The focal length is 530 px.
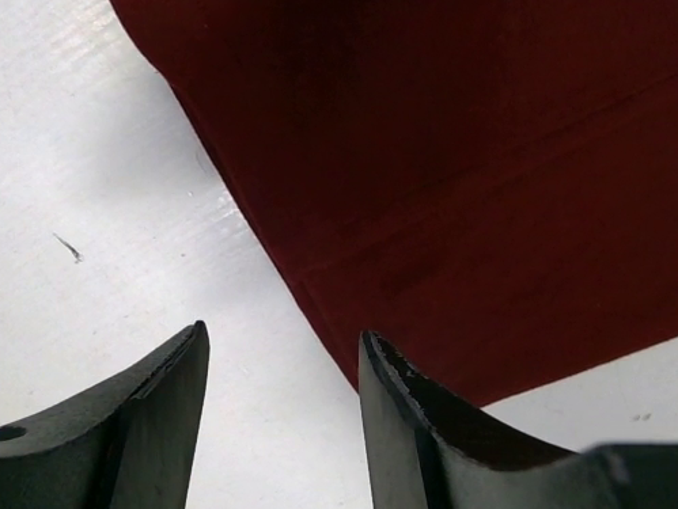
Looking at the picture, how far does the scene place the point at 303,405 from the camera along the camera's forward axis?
0.251 metres

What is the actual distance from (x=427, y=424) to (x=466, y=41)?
131mm

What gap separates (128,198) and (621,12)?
0.173 metres

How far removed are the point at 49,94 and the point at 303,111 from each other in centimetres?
8.3

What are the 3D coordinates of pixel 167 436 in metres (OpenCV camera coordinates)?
(-0.035, 0.037, 0.104)

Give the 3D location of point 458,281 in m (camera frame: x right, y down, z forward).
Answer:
(0.048, 0.011, 0.219)

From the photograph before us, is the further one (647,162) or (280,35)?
(647,162)

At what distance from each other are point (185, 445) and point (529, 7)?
0.159 metres

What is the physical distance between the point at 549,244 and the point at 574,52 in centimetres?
7.2

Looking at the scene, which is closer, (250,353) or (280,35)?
(280,35)

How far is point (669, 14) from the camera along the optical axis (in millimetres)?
172

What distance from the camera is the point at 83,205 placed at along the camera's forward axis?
0.189m

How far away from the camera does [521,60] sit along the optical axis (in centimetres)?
17.5

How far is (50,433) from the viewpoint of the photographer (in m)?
0.071

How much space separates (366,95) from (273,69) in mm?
31

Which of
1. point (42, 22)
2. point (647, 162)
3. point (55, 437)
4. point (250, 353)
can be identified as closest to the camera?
point (55, 437)

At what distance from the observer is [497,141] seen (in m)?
0.189

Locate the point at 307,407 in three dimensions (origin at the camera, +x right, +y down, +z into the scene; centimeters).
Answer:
(-1.5, 7.4, 25.3)

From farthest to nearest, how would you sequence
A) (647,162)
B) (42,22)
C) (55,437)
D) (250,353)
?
(250,353) → (647,162) → (42,22) → (55,437)

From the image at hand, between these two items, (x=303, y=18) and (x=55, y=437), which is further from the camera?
(x=303, y=18)

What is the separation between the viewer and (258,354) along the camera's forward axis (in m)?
0.233

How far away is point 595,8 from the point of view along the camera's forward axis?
170 mm

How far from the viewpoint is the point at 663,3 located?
0.170 metres
